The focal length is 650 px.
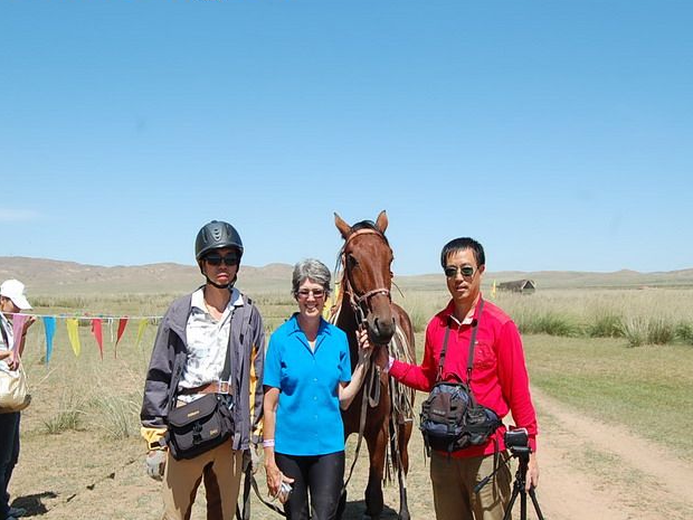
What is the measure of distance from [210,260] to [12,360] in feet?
8.13

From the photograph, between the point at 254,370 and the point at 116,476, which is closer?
the point at 254,370

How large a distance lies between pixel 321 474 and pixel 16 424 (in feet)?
9.82

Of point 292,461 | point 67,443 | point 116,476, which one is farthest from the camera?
point 67,443

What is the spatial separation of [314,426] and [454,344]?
2.75 feet

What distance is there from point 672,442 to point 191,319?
278 inches

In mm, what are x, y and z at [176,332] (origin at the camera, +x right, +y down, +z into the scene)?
(-883, 379, 3392)

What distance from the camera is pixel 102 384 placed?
1093 cm

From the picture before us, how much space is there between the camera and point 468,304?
3283 millimetres

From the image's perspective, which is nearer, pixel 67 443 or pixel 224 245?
pixel 224 245

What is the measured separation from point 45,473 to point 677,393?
400 inches

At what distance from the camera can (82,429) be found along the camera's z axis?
8.86 m

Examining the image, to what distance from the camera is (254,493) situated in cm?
659

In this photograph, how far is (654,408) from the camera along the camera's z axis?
1018 cm

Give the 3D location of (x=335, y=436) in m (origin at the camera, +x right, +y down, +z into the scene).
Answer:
(-0.06, 0.93, 3.43)

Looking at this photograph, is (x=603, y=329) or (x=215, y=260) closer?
(x=215, y=260)

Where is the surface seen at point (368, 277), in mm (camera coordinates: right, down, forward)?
(131, 109, 3908)

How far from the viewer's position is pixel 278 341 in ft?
11.3

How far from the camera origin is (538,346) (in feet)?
62.7

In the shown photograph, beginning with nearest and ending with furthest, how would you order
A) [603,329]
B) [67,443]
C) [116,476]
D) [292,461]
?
[292,461]
[116,476]
[67,443]
[603,329]

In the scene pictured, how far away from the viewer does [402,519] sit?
5.13 metres

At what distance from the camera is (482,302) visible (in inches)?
131

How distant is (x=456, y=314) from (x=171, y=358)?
1.50m
